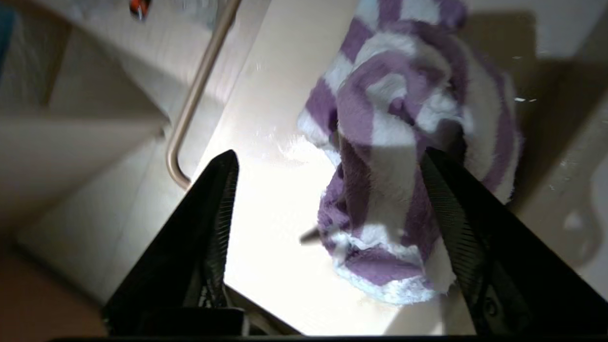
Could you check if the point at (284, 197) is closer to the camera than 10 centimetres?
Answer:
No
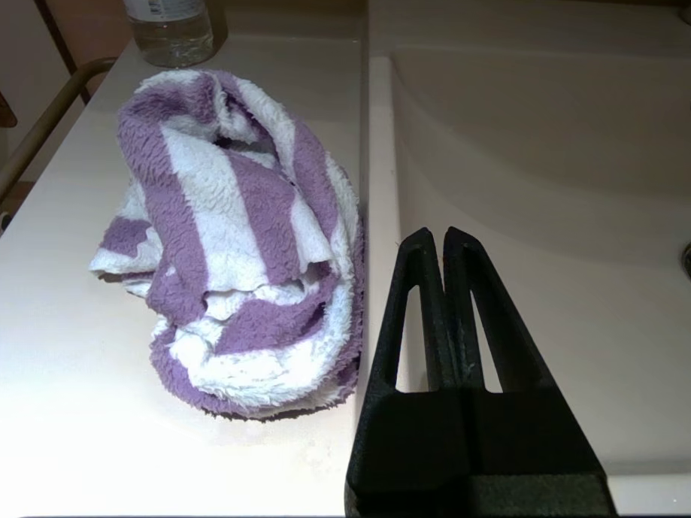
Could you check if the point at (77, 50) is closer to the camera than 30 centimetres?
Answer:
No
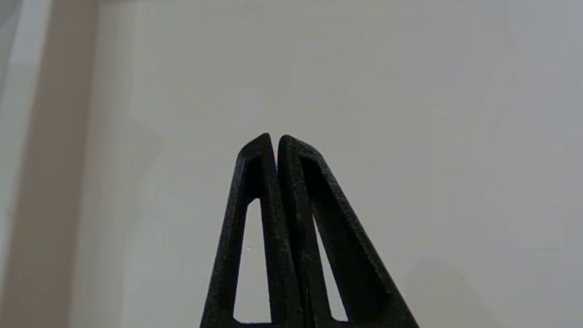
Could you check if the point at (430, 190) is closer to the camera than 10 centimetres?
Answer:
No
